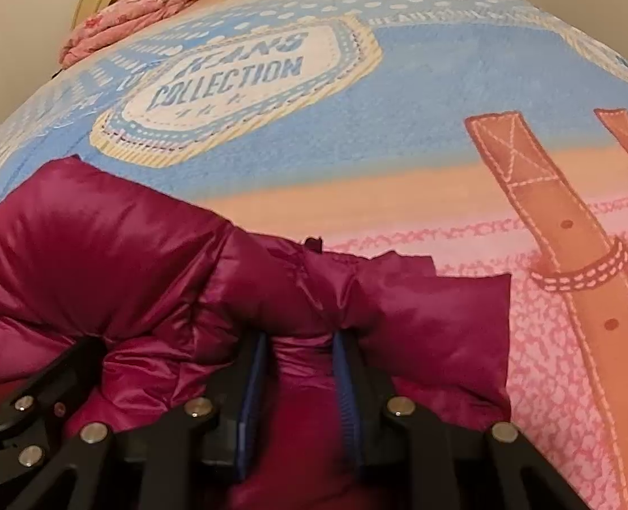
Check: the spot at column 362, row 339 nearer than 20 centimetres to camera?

Yes

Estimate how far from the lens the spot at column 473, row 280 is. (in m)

0.10

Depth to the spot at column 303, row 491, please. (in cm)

7

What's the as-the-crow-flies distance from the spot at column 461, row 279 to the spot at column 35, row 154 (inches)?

20

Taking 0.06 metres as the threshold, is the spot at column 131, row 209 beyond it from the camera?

Yes

